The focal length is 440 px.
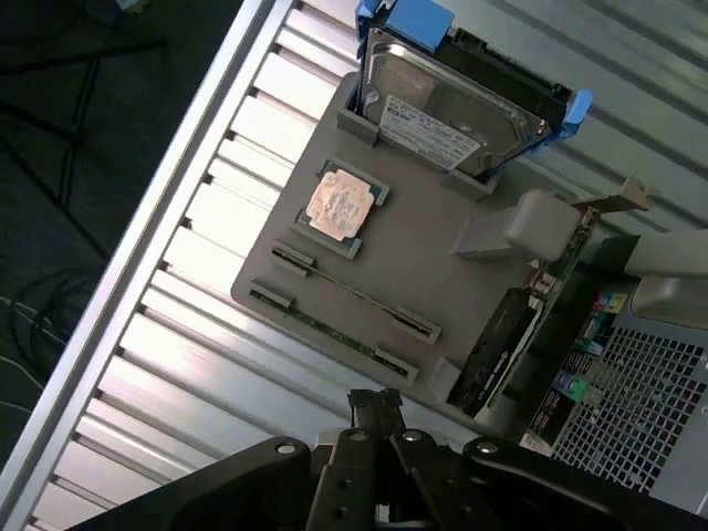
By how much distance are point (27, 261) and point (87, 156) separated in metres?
0.333

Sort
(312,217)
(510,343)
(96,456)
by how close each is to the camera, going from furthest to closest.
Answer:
(96,456), (312,217), (510,343)

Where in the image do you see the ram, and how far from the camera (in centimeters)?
[354, 290], 32.6 centimeters

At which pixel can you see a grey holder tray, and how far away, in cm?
(430, 249), 34.9 cm

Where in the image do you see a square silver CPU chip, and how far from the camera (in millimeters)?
[337, 206], 334 millimeters

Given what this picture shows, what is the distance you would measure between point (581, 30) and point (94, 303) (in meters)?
0.460

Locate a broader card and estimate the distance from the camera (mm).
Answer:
(497, 343), 292 mm

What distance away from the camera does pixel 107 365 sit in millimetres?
360

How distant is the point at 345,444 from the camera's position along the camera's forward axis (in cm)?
10.3

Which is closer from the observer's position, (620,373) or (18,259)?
(620,373)

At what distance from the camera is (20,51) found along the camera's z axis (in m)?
1.155

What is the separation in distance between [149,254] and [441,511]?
0.338 metres

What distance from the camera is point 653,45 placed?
14.11 inches

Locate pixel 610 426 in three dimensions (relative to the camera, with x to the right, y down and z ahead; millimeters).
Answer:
(160, 97, 268)

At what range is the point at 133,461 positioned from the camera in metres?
0.361

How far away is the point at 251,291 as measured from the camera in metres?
0.327

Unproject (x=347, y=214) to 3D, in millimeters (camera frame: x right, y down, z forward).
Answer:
(-4, -44, 335)

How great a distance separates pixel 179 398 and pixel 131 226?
147mm

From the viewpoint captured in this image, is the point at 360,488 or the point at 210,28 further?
the point at 210,28

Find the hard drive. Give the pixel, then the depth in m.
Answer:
(454, 105), 0.225 m

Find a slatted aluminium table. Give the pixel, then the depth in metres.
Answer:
(210, 365), 0.359 metres

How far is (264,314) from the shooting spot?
354mm

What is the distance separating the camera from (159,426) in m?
0.360
